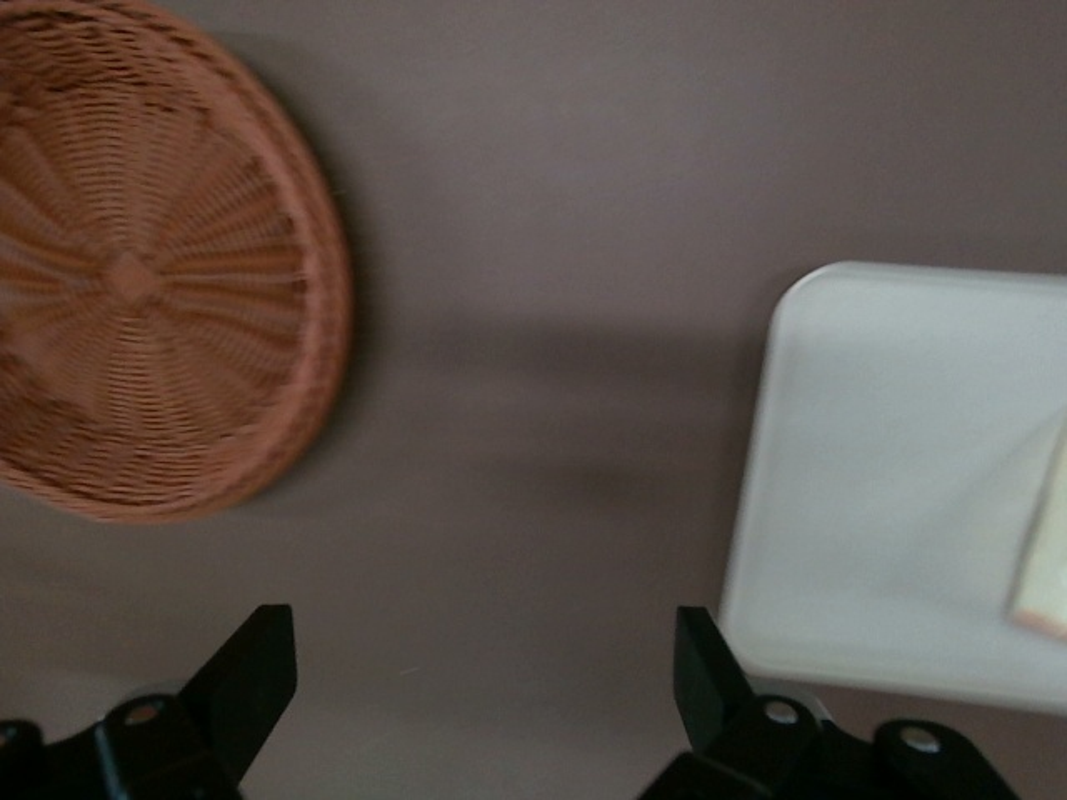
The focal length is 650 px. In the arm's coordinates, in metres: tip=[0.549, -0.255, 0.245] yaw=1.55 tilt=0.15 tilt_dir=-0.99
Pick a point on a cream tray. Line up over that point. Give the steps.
Cream tray: at (882, 484)
Where the gripper would land: (564, 396)
Error right in the picture ≈ 0.192 m
Error up in the picture ≈ -0.052 m
Picture right, in the arm's axes = (cos(yaw), sin(yaw)) = (cos(1.55), sin(1.55)) = (0.021, 1.000)
Picture up, in the arm's axes = (-sin(yaw), cos(yaw)) = (-1.000, 0.021)
Move = error right × picture right + error up × picture up = 0.192 × (0.021, 1.000) + (-0.052) × (-1.000, 0.021) = (0.056, 0.191) m
Goal = tip + move = (0.549, -0.255) + (0.056, 0.191) = (0.605, -0.064) m
Length of the move = √(0.056² + 0.191²) = 0.199 m
Already lined up (within 0.02 m)? 0.199 ≥ 0.02, so no
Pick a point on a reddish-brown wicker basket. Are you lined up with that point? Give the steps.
Reddish-brown wicker basket: at (150, 269)
Where the gripper would land: (564, 396)
Error right in the picture ≈ -0.251 m
Error up in the picture ≈ 0.080 m
Picture right, in the arm's axes = (cos(yaw), sin(yaw)) = (cos(1.55), sin(1.55)) = (0.021, 1.000)
Picture up, in the arm's axes = (-sin(yaw), cos(yaw)) = (-1.000, 0.021)
Move = error right × picture right + error up × picture up = -0.251 × (0.021, 1.000) + 0.080 × (-1.000, 0.021) = (-0.085, -0.249) m
Goal = tip + move = (0.549, -0.255) + (-0.085, -0.249) = (0.464, -0.504) m
Length of the move = √((-0.085)² + (-0.249)²) = 0.263 m
Lined up (within 0.02 m)? 0.263 ≥ 0.02, so no
